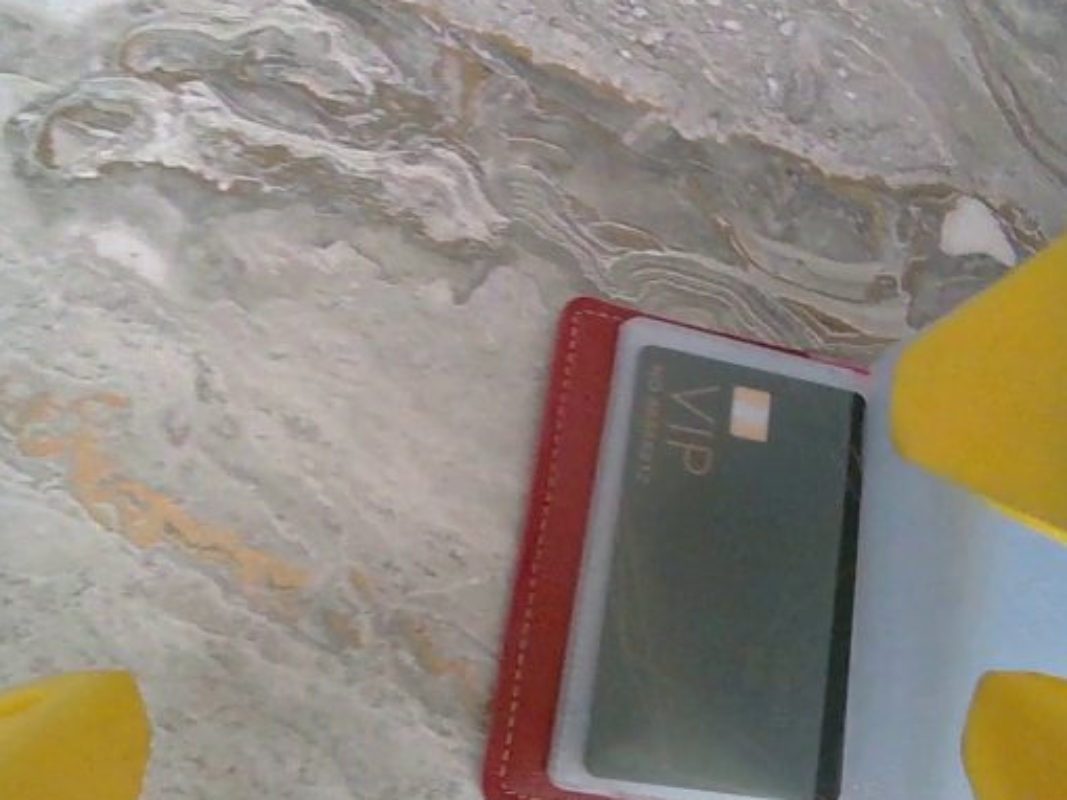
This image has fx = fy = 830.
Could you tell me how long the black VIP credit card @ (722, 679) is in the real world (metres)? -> 0.086 metres
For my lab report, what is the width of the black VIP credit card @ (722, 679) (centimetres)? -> 5.1 centimetres
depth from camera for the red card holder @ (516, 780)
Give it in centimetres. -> 15.7 centimetres
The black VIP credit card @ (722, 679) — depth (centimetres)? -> 16.2 centimetres
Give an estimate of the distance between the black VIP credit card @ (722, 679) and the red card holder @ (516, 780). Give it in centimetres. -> 4.4 centimetres
